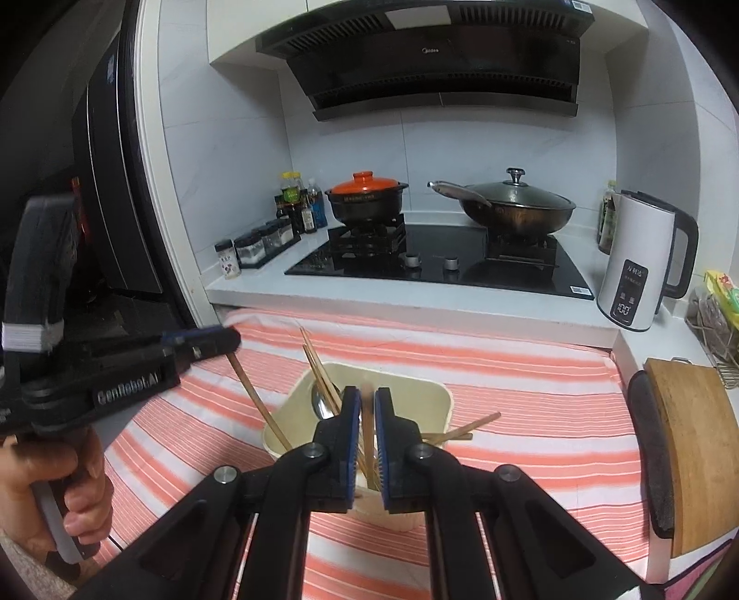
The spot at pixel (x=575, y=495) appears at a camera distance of 22 centimetres.
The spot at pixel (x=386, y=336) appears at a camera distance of 52 centimetres.
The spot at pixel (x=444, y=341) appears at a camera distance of 49 centimetres.
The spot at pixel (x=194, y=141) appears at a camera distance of 59 centimetres.
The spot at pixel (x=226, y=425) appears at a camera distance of 40 centimetres.
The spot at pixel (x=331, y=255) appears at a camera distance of 78 centimetres.
